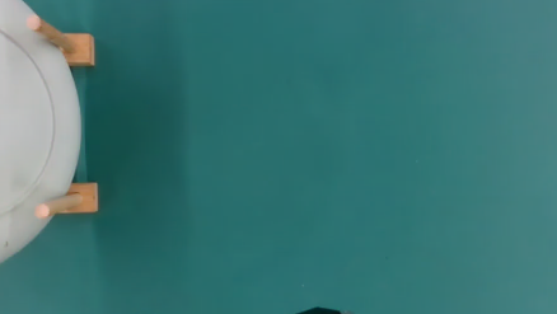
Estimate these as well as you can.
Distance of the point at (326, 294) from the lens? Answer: 45 centimeters.
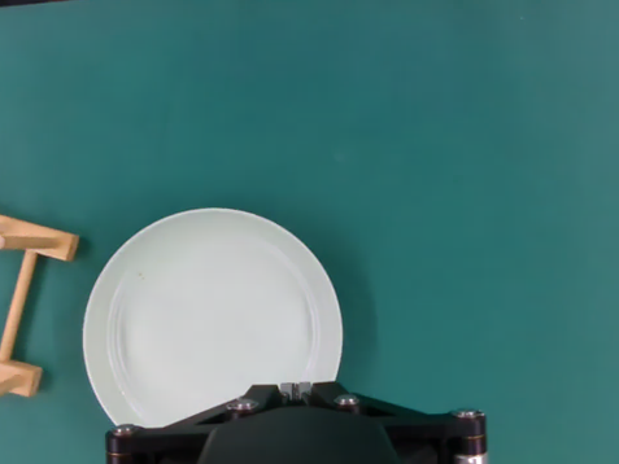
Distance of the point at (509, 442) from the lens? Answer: 48 centimeters.
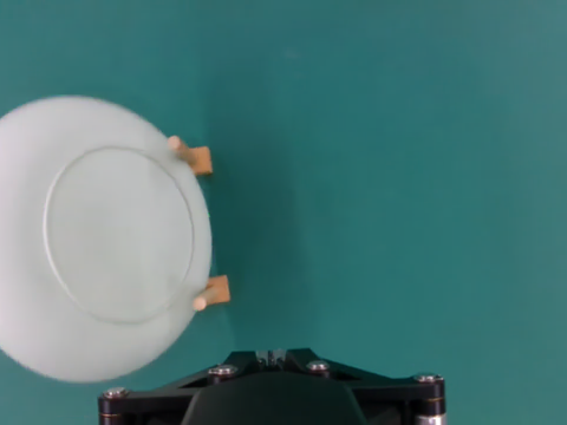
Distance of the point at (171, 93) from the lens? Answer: 46 centimeters.
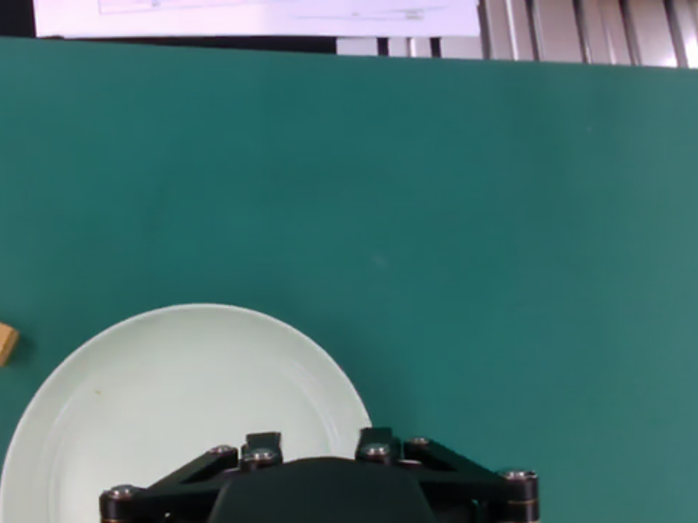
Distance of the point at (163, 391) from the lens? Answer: 37 centimeters.
